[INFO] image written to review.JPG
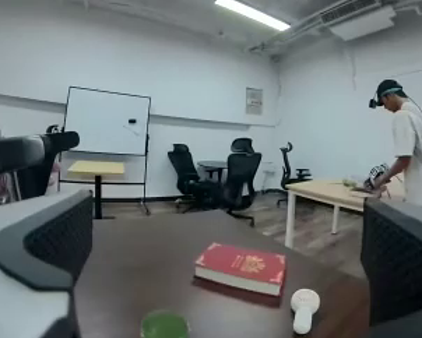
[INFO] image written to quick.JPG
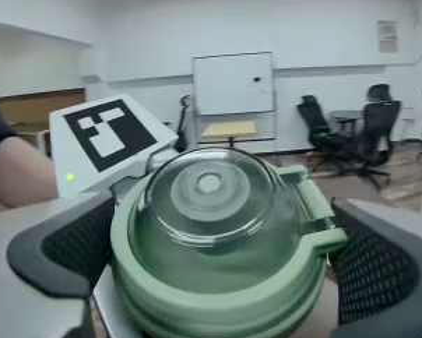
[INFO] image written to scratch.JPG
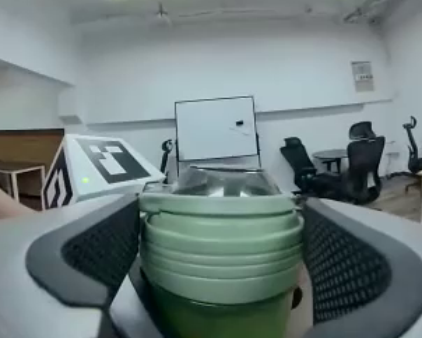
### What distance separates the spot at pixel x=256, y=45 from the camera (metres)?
About 3.03 m.

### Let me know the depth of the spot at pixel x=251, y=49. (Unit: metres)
About 3.05 m.

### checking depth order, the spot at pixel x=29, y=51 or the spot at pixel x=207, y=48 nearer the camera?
The spot at pixel x=29, y=51.

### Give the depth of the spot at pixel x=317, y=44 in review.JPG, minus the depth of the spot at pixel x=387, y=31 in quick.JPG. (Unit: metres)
0.92 m.

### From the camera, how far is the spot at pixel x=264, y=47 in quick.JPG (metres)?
About 2.82 m.

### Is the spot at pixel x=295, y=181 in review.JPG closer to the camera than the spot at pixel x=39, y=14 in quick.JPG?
No.

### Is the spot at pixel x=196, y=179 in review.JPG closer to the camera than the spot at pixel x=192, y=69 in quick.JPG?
No.

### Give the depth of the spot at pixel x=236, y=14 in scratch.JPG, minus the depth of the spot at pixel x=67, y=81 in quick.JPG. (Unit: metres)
-0.45 m.

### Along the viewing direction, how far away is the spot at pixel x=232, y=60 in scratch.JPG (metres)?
About 3.10 m.

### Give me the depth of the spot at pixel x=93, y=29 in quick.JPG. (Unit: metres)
About 2.73 m.

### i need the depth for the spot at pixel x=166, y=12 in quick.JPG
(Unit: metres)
About 2.75 m.

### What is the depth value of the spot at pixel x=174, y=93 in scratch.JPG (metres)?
About 3.24 m.

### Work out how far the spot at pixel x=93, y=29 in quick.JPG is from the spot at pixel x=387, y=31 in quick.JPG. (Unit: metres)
About 5.17 m.

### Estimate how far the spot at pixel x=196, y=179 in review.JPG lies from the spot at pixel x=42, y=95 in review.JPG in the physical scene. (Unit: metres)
About 2.74 m.

